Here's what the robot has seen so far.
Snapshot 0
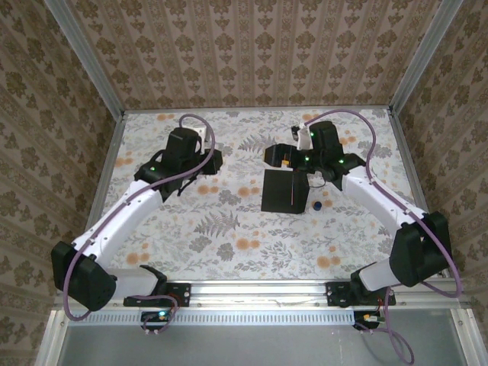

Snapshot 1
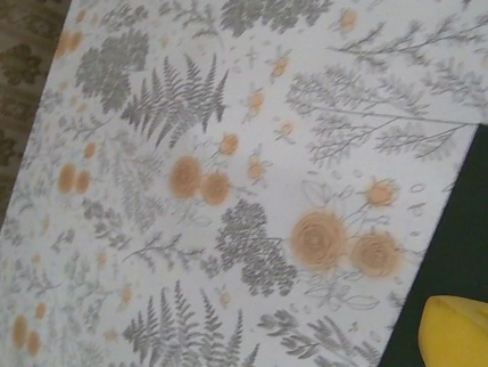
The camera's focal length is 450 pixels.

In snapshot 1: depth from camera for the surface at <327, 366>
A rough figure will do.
30 cm
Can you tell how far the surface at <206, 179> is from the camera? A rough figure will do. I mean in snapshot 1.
39 cm
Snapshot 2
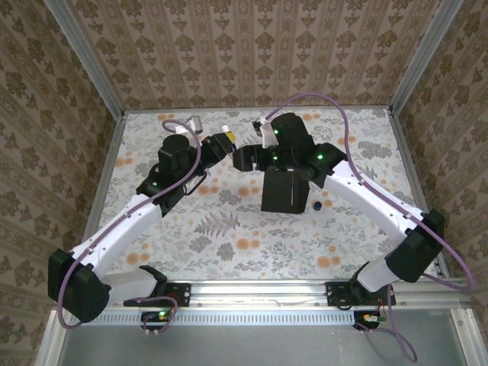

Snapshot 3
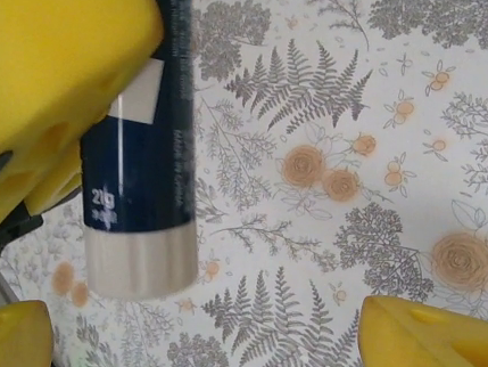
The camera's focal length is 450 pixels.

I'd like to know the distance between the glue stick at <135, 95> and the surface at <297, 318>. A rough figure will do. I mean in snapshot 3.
33 cm
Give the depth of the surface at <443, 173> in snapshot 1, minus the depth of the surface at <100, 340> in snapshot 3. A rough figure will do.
-21 cm
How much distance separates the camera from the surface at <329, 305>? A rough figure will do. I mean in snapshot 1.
31 cm
